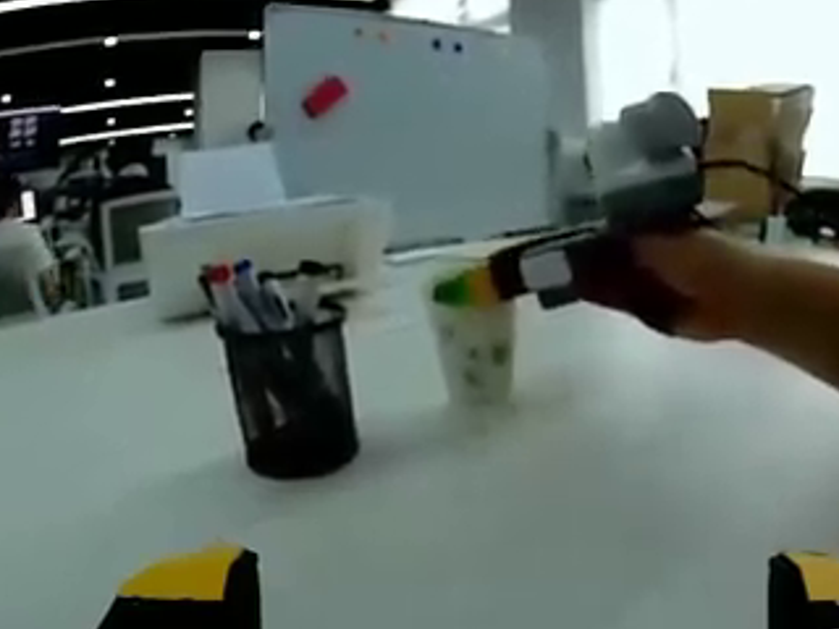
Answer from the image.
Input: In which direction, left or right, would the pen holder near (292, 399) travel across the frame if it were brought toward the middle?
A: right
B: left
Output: A: right
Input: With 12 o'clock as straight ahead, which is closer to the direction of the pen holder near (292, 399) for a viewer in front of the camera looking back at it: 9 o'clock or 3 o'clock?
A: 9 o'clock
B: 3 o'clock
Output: B: 3 o'clock
